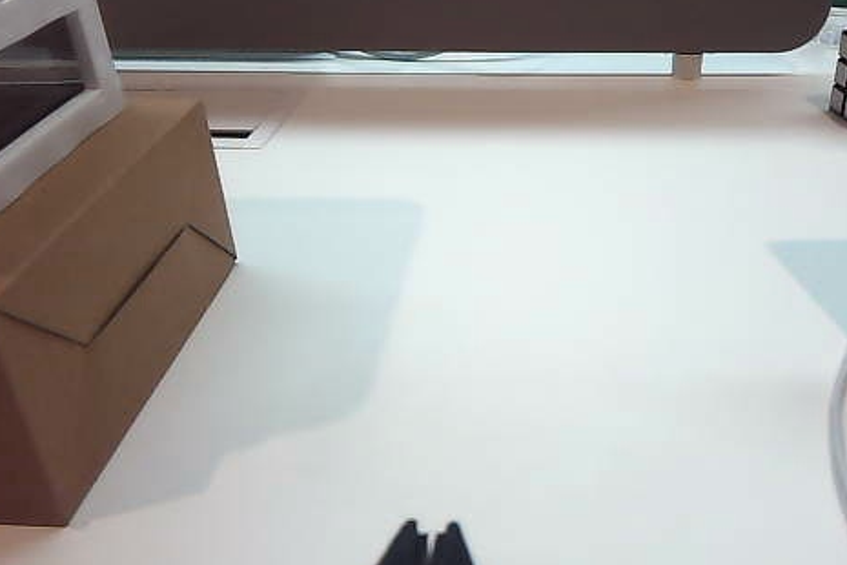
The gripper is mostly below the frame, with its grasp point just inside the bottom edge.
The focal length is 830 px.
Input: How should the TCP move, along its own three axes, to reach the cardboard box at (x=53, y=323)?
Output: 14.8 centimetres left; 9.0 centimetres down; 15.7 centimetres forward
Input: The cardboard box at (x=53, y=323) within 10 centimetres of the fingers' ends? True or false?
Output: false
